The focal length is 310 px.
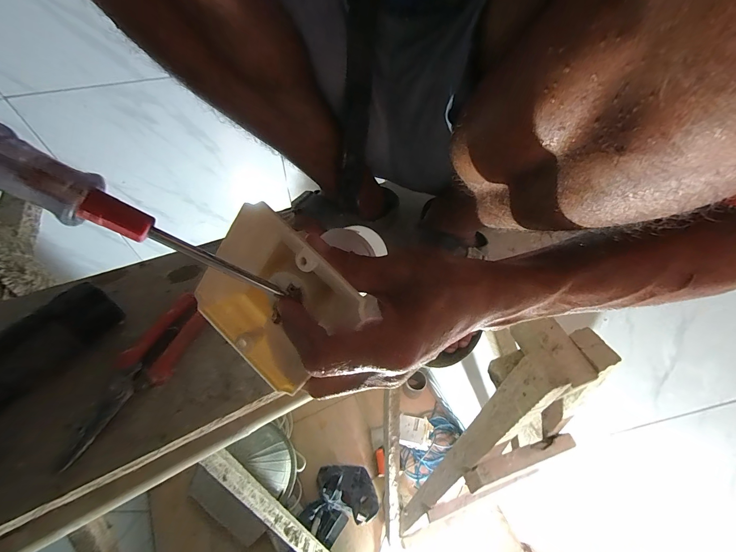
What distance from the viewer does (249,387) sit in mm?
301

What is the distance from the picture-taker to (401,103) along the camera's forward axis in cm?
28.3

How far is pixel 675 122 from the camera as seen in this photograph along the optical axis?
83 millimetres

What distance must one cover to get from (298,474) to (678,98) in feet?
5.814

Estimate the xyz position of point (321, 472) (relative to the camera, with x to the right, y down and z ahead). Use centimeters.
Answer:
(-21.4, 89.8, 141.2)

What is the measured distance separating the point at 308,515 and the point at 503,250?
4.984 feet

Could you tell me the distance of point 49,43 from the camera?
0.497m

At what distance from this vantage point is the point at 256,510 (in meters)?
0.855

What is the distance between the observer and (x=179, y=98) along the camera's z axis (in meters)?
0.708

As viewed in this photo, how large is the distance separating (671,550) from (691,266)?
39.33 inches

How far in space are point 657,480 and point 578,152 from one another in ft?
3.306

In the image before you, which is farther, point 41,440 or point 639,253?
point 41,440

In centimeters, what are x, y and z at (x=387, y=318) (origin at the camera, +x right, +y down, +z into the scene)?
(1.0, 2.1, 15.6)

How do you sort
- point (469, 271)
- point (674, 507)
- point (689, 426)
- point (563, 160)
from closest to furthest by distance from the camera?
1. point (563, 160)
2. point (469, 271)
3. point (689, 426)
4. point (674, 507)

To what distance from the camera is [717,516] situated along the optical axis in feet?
2.066

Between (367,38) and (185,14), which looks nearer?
(185,14)

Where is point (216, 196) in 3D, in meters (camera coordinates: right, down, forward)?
(-0.462, -0.243, 0.944)

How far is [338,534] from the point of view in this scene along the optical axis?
4.657 ft

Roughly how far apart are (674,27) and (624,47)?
1.9 cm

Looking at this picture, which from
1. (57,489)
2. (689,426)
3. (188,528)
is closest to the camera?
(57,489)

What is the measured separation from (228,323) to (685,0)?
223 mm

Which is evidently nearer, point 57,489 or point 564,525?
point 57,489

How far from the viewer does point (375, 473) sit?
1.521 metres
